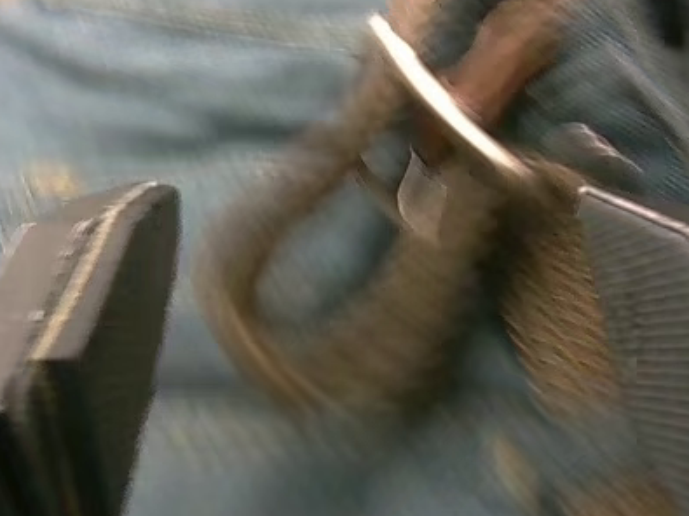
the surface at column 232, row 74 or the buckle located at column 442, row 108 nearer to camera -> buckle located at column 442, row 108
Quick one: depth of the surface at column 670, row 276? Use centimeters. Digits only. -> 8.2
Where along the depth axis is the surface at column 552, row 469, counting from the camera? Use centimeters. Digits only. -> 12.5
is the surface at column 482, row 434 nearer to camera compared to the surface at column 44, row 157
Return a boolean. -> True
